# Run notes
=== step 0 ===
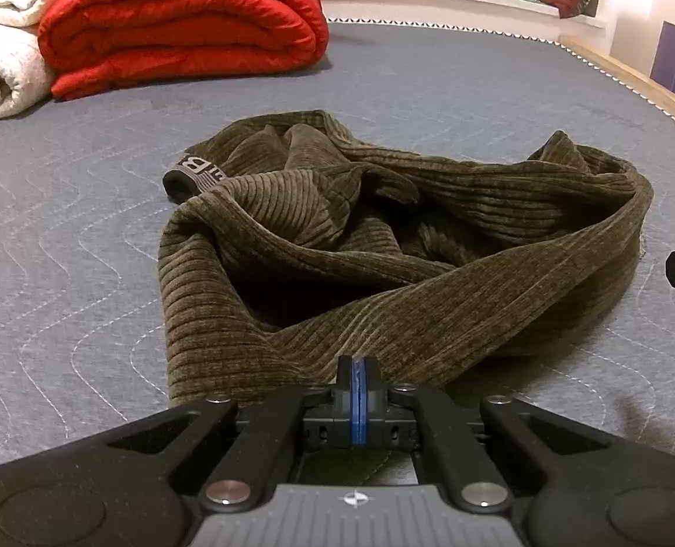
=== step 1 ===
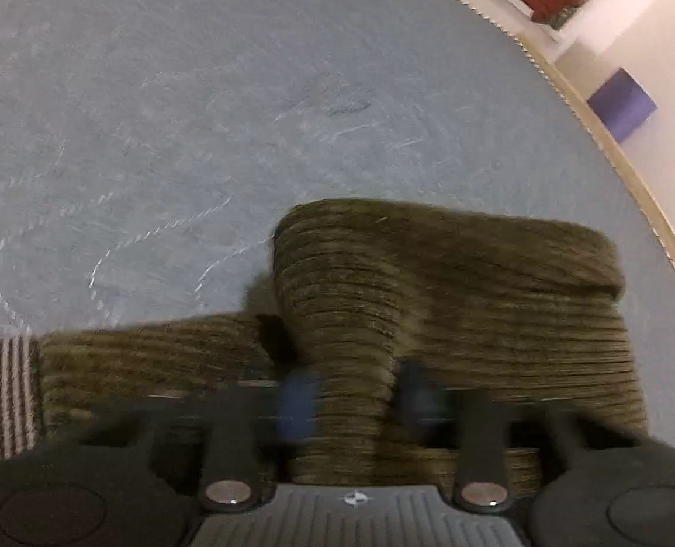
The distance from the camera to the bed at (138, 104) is 23.6 centimeters.
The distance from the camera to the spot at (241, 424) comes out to 8.0 centimeters.
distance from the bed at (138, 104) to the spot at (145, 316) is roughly 14.9 centimeters
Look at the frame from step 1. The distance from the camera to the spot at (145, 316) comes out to 17.0 centimeters.
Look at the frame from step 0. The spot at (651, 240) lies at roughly 39.1 centimeters from the camera.
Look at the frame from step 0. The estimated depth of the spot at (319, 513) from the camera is 5.6 centimeters.
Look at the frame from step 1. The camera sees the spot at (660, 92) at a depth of 115.0 centimeters.
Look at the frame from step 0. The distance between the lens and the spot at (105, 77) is 71.8 centimeters.
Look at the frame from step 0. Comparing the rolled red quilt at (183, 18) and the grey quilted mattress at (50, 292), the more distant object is the rolled red quilt.
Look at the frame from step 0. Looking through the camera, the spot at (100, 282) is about 33.1 centimeters away.
